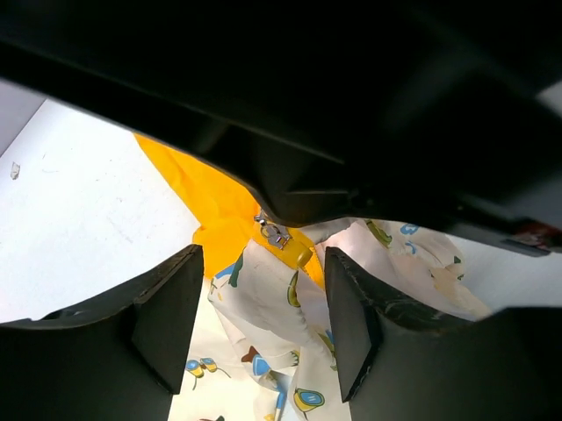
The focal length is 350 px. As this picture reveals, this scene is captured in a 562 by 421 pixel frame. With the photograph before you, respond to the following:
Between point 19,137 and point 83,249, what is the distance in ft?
0.85

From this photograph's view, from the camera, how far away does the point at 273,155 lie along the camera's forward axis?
0.264 ft

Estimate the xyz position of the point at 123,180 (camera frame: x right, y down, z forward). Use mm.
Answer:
(-215, -48, 489)

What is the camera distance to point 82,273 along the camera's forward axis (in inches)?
19.34

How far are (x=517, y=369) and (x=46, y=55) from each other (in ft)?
0.20

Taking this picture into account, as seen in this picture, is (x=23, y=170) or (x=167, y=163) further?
(x=23, y=170)

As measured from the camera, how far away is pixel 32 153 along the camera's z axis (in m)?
0.57

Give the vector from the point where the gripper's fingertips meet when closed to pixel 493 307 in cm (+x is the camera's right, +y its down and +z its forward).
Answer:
(20.8, 7.0, 16.5)

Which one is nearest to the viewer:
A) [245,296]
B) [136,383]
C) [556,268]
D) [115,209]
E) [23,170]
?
[136,383]

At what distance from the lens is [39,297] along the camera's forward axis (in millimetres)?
515

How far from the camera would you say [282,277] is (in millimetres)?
145

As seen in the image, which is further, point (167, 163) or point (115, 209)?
point (115, 209)

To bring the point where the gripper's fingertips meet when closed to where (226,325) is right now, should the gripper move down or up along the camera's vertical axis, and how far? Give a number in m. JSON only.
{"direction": "down", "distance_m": 0.085}

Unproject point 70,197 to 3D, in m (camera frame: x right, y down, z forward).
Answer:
(-0.310, -0.025, 0.521)

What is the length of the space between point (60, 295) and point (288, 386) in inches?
14.25

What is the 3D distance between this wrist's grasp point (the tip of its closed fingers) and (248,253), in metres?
0.01

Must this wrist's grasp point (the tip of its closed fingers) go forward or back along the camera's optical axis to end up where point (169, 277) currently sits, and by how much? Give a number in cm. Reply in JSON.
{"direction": "back", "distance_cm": 4.4}

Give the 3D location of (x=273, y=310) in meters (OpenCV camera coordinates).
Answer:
(0.000, 0.043, 0.154)

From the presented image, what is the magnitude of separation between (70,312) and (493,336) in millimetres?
81

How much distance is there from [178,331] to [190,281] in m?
0.02

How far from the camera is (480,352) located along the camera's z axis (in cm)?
4.0

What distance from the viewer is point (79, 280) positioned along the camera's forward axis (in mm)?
492

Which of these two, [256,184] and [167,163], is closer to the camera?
[256,184]

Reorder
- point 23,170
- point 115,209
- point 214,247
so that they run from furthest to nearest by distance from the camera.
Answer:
point 23,170 > point 115,209 > point 214,247

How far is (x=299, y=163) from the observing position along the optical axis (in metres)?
0.08

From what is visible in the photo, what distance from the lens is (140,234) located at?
1.524 ft

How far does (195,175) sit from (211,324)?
0.17m
